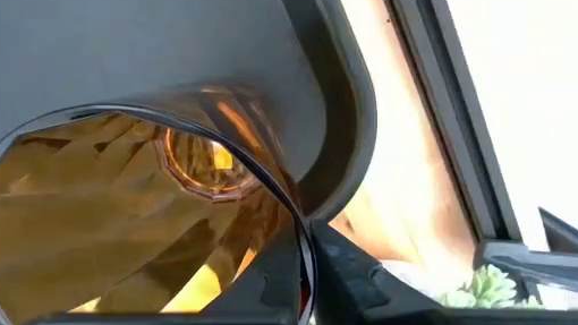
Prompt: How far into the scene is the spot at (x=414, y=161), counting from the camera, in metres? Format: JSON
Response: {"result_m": 0.226}

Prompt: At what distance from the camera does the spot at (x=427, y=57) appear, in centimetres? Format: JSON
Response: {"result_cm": 21.2}

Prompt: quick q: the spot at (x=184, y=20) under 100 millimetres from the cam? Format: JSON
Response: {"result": false}

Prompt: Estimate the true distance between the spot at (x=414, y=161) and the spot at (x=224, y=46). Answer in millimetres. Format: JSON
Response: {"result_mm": 130}

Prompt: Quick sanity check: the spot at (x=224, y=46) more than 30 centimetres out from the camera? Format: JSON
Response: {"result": false}

